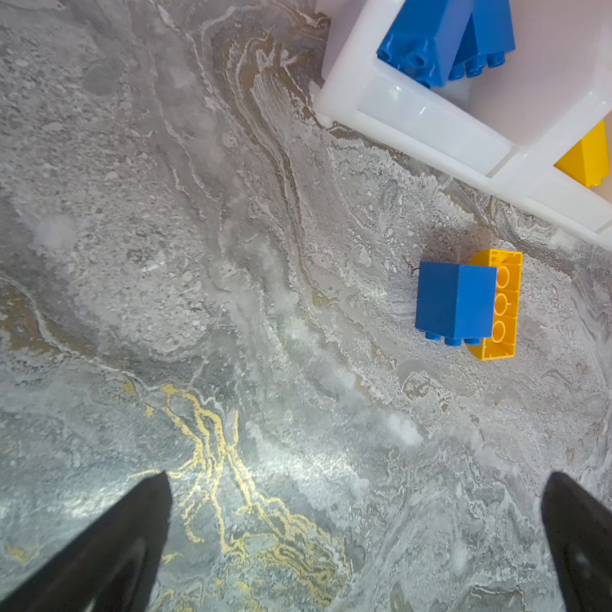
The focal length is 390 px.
Pushing a blind up over this picture from the bottom, which disappears first: the small blue brick at (488, 41) or the yellow lego at (499, 346)?
Answer: the yellow lego
Of the two sideways gaps around the small blue brick at (488, 41), is the gap to the left border the smaller one?
Answer: no
With image rows numbered from the top starting at zero, is the row number of the small blue brick at (488, 41) smaller than that of the blue lego at (457, 289)?
Answer: yes
